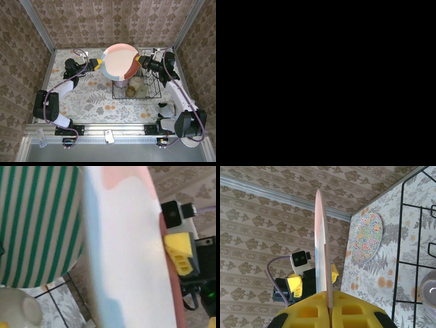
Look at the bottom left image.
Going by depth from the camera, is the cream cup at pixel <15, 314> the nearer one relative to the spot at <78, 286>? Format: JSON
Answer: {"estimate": true}
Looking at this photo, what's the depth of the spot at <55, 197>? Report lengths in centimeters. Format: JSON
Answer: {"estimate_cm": 35.3}
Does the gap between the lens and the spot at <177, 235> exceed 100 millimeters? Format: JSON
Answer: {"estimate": true}
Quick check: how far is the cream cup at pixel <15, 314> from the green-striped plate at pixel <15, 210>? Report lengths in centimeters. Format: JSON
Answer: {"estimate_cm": 15.5}
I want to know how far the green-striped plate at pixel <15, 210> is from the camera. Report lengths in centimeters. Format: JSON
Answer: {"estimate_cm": 37.3}
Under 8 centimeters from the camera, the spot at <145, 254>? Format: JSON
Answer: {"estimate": false}
